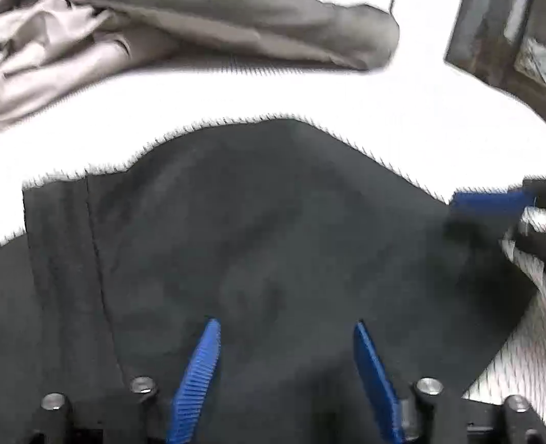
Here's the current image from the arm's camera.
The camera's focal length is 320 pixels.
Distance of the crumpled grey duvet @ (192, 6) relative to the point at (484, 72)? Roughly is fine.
roughly 221cm
